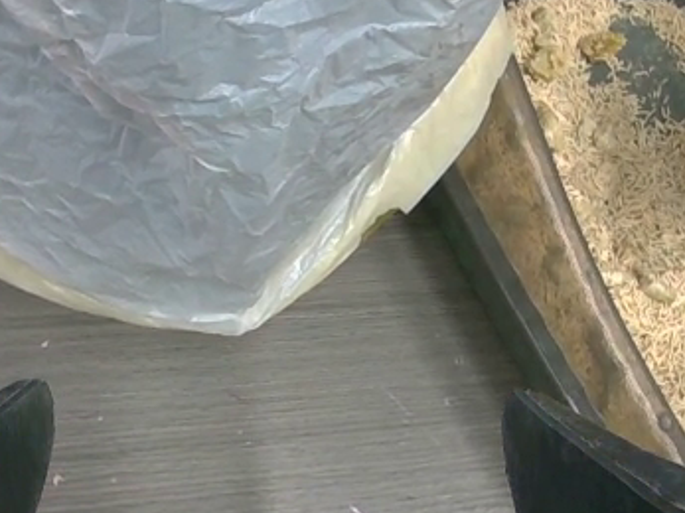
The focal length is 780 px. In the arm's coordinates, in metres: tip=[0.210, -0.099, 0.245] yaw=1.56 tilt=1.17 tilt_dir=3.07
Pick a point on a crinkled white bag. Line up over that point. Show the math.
Crinkled white bag: pixel (143, 72)
Spot straight below the gripper: (196, 482)
Gap right in the picture ≈ -0.029 m
Gap up in the picture ≈ 0.067 m
Picture right, in the arm's axes = (cos(yaw), sin(yaw)) = (cos(1.56), sin(1.56)) = (0.011, 1.000)
Picture up, in the arm's axes = (-sin(yaw), cos(yaw)) = (-1.000, 0.011)
Move = gap right × picture right + gap up × picture up = -0.029 × (0.011, 1.000) + 0.067 × (-1.000, 0.011) = (-0.067, -0.028) m
Target = tip + move = (0.210, -0.099) + (-0.067, -0.028) = (0.143, -0.127) m
Length of the move = √((-0.067)² + (-0.028)²) = 0.073 m
Lined up to begin with (within 0.02 m)? 0.073 ≥ 0.02, so no
